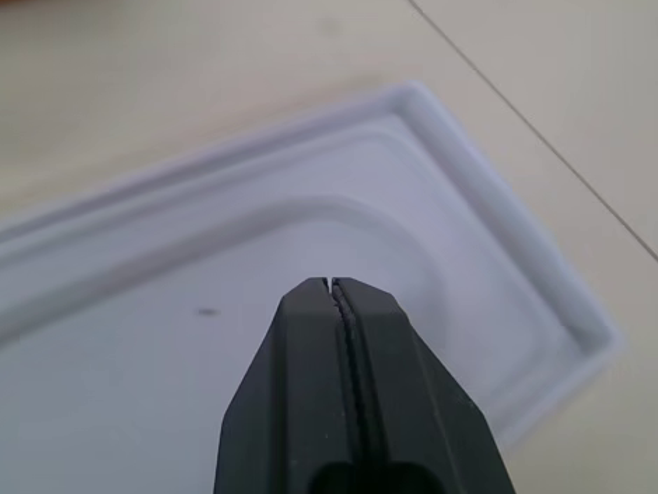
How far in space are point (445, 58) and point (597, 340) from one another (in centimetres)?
11.0

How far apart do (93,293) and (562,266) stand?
5.25 inches

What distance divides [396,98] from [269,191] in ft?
0.198

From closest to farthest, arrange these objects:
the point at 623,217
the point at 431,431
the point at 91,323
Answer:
the point at 431,431
the point at 91,323
the point at 623,217

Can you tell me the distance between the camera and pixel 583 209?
190 mm

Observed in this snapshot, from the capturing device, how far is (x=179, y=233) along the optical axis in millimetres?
138

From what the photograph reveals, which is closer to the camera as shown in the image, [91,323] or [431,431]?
[431,431]

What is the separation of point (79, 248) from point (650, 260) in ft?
0.576

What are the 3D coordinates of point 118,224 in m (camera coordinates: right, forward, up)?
(-0.053, 0.136, 0.006)

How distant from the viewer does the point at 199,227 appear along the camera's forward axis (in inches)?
5.48

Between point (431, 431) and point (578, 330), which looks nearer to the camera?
point (431, 431)

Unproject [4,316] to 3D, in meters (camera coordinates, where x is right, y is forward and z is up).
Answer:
(-0.073, 0.117, -0.016)

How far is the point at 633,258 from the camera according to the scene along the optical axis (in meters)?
0.186

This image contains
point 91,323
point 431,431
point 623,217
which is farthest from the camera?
point 623,217

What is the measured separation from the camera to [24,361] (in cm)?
11.6

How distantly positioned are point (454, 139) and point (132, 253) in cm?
10.9

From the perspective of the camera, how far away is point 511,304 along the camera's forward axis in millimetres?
164

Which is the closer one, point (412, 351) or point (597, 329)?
point (412, 351)

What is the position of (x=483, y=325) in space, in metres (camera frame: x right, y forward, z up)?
(0.043, 0.157, -0.022)

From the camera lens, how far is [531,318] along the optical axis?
16.4cm

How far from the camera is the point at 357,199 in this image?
165 millimetres

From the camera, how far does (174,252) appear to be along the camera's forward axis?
0.134m
